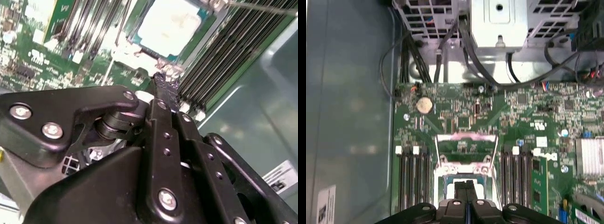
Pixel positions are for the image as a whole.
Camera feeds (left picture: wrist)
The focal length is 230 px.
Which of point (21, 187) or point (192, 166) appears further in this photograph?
point (192, 166)

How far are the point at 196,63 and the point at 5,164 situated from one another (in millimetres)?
185

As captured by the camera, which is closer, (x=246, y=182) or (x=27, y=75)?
(x=246, y=182)

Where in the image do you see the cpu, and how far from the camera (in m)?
[168,21], 0.186 m

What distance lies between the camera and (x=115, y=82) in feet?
0.756

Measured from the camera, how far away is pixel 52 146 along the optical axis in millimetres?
65

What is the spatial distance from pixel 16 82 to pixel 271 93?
0.800ft

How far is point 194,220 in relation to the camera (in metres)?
0.070

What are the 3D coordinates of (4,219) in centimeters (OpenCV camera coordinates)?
(-15.6, 11.7, 23.8)

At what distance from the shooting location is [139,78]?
228mm

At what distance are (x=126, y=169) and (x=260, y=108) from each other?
0.154 m

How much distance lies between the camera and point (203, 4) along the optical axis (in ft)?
0.596

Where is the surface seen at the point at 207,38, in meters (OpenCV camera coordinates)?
(0.053, -0.066, 0.201)

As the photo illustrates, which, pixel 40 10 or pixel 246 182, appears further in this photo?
pixel 40 10

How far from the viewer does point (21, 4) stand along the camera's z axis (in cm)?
18.3

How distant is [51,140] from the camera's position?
66mm

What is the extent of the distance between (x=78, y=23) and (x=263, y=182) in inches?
7.01

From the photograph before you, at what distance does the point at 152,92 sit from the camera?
15.2 centimetres
